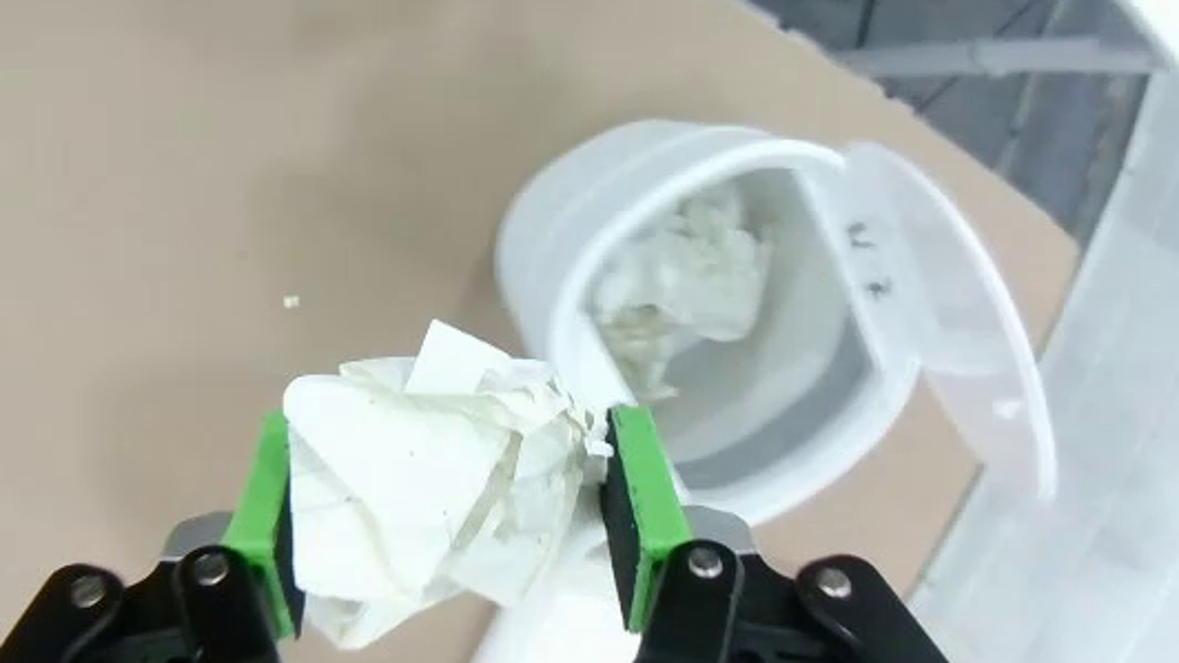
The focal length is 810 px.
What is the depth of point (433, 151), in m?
0.363
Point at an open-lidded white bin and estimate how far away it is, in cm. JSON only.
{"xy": [883, 296], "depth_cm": 27.2}
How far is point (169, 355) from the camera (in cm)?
36.0
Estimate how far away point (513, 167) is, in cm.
37.1
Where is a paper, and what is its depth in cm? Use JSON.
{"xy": [439, 462], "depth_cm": 13.1}
